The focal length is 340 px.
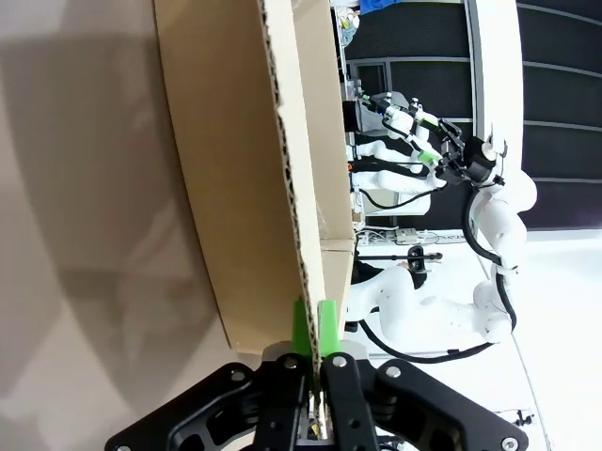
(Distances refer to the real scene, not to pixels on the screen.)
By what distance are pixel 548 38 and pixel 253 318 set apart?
5.09m

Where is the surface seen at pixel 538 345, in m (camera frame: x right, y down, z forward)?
(2.469, 1.190, 2.791)

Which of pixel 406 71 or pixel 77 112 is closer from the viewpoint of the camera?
pixel 77 112

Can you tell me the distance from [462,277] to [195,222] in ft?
15.39

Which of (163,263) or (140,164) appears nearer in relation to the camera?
(140,164)

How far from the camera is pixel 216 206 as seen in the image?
224mm

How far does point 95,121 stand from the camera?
0.15 meters

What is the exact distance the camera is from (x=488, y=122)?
3876mm

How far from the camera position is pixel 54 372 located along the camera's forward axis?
11.4 cm

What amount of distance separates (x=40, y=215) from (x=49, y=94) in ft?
0.18

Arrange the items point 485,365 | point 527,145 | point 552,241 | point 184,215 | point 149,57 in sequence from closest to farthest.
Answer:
point 149,57, point 184,215, point 485,365, point 527,145, point 552,241

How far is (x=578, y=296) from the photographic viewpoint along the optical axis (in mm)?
3217

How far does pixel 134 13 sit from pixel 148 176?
107 mm

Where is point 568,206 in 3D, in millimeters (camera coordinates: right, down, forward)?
(4210, -386, 4178)

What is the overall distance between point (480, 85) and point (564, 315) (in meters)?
3.04

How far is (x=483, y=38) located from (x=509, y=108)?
0.99m

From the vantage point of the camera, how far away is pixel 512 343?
2.92 m

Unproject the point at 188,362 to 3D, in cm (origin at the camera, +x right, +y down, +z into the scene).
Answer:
(-8.3, 9.8, 23.1)

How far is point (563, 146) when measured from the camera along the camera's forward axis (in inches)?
148.23

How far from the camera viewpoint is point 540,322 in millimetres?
3046

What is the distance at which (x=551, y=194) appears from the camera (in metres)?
4.16

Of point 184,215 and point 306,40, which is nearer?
point 184,215

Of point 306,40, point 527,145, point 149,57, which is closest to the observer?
point 149,57
